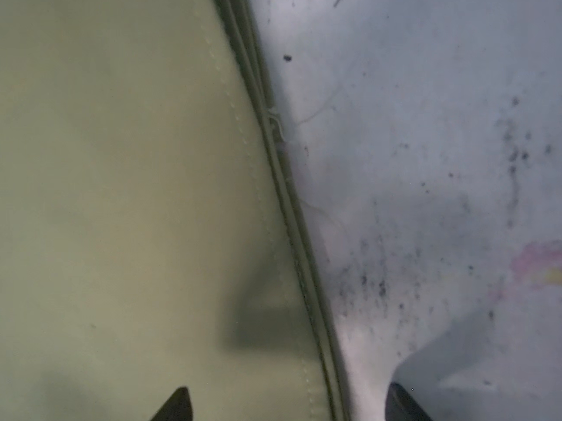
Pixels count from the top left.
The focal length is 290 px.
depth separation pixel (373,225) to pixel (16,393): 3.3 inches.
